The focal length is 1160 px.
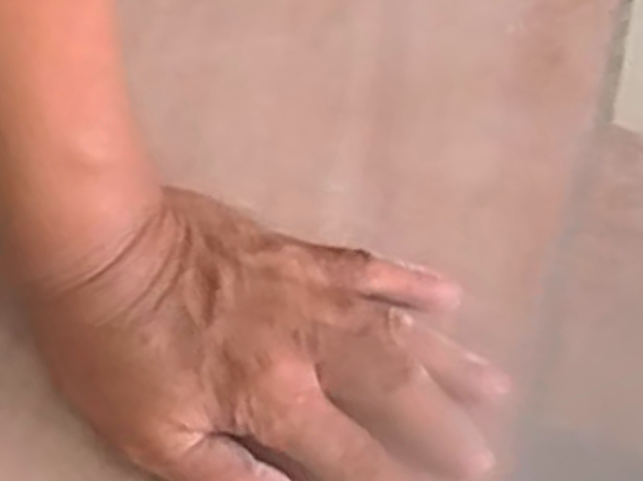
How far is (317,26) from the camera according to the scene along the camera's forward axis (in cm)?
49.6

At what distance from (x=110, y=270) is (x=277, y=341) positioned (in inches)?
2.42

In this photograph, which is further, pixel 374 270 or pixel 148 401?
pixel 374 270

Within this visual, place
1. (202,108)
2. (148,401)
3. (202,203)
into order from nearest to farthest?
(148,401)
(202,203)
(202,108)

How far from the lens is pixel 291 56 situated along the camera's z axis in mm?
485

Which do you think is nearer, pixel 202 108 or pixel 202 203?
pixel 202 203

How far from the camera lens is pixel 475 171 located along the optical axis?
47.5 centimetres

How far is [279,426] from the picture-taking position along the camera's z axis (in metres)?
0.385

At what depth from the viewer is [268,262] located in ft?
1.342

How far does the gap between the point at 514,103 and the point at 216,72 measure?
124 mm

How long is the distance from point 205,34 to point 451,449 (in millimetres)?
198

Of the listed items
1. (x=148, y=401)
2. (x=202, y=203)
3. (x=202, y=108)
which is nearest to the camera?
(x=148, y=401)

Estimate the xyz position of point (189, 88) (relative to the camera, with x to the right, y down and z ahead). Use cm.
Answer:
(-5.4, -6.2, 47.4)

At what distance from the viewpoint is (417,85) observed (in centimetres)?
48.6

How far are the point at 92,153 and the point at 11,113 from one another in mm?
38

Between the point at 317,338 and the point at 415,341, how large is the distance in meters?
0.039

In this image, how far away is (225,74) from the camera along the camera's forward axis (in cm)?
47.7

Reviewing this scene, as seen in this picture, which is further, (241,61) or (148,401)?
(241,61)

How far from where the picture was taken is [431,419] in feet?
1.314

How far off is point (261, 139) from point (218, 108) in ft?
0.073

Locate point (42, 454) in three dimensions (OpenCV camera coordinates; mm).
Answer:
(-99, 76, 404)

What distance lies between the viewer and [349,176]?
465mm

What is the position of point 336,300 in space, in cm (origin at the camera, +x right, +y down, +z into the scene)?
(0.5, 2.1, 41.1)
